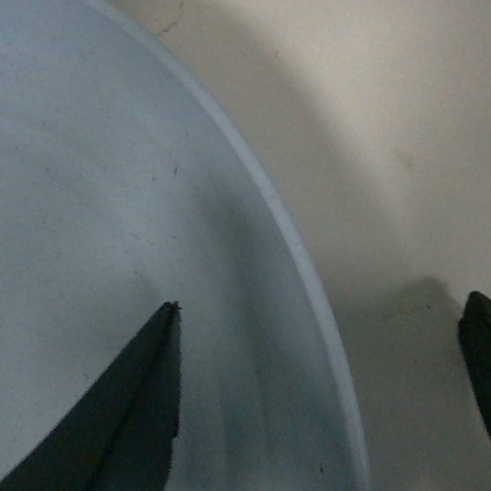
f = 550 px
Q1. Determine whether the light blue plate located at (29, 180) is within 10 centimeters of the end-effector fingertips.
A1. yes

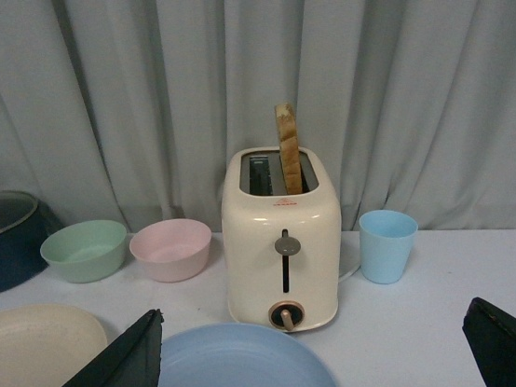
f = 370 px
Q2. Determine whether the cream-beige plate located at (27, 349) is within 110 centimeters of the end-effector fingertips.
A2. yes

